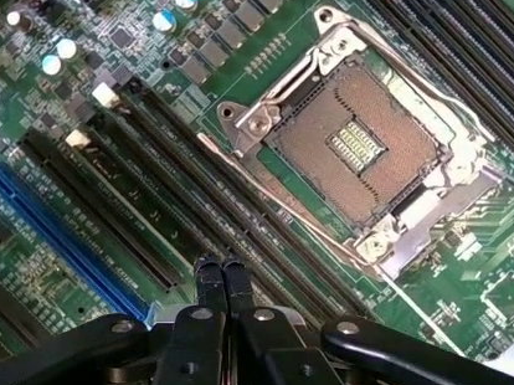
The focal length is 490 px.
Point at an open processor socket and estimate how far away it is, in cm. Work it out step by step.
Pixel: (353, 140)
Edge pixels: (285, 72), (436, 223)
Apparent size = √((436 − 285)² + (223 − 72)²) = 214 px
True size ≈ 8.5 cm
Depth = focal length × true size ÷ apparent size = 490 × 8.5 ÷ 214 = 19.5 cm
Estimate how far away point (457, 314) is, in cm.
20.5
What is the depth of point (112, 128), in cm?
20.2
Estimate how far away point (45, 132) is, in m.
0.210
